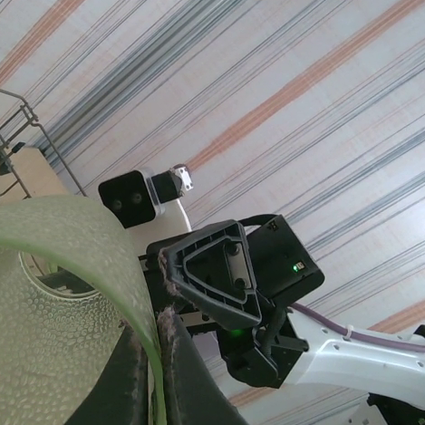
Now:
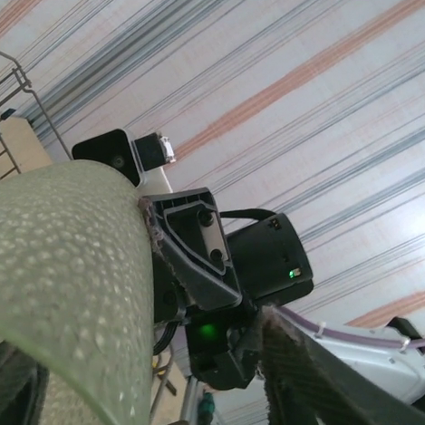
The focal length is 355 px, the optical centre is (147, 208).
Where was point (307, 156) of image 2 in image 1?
[312, 163]
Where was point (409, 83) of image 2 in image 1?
[407, 85]
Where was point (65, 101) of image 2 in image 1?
[74, 128]
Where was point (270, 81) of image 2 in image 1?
[268, 94]
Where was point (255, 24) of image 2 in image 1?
[249, 41]
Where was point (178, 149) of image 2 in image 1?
[185, 166]
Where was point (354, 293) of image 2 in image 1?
[373, 297]
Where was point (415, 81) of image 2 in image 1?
[413, 82]
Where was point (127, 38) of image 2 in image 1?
[128, 65]
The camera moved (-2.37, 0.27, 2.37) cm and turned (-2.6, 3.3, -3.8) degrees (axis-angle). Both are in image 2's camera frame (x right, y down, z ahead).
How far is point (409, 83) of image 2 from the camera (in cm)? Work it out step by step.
Same point in image 1: (407, 85)
Lens distortion: small
With the camera's turn undone = (407, 85) rotated by (2.6, -3.3, 3.8) degrees = (388, 89)
Parallax in x = 388 - 409 = -21 px
Pixels from centre = 388 - 147 = 241 px
Depth = (focal length * move right - pixels from centre * move ahead) / parallax = (355 * (-2.37) - 241 * 2.37) / (-21) = (-841.35 - 571.17) / (-21) = -1412.52 / (-21) = 67.3 cm
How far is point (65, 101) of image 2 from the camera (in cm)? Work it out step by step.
Same point in image 1: (74, 128)
Lens distortion: small
With the camera's turn undone = (74, 128) rotated by (2.6, -3.3, 3.8) degrees = (58, 104)
Parallax in x = 58 - 65 = -7 px, too small to triangulate
Estimated depth: about 82.4 cm
